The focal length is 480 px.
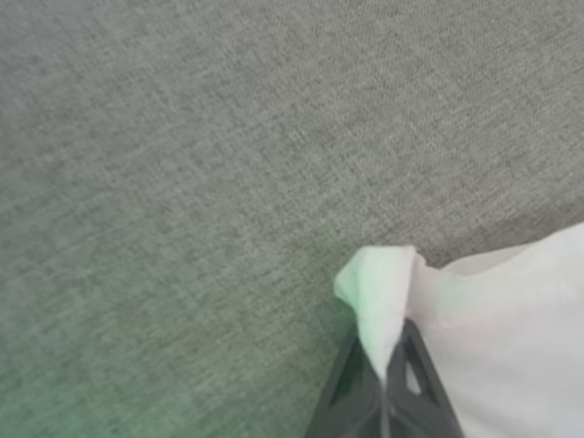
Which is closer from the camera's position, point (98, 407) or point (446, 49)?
point (98, 407)

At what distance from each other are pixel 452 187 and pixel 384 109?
1.00 inches

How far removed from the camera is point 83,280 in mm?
99

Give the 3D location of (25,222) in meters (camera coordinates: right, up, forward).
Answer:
(-0.050, -0.001, 0.102)

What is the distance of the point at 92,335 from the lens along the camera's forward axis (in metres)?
0.096

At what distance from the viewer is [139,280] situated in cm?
10.0

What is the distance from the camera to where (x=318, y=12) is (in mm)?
125

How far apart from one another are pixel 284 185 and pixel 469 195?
0.044 metres

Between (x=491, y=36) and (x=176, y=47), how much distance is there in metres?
0.082

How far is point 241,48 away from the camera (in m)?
0.120

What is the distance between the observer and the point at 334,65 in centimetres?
12.0

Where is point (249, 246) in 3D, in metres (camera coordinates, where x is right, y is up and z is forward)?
(-0.009, -0.006, 0.103)

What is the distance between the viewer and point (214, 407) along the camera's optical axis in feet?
0.308

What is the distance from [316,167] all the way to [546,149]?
6.2 cm

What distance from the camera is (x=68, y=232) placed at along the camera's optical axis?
0.335 ft

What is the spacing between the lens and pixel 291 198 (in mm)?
108

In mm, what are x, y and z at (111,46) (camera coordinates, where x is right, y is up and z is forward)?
(-39, 38, 116)

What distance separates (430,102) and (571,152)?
41mm
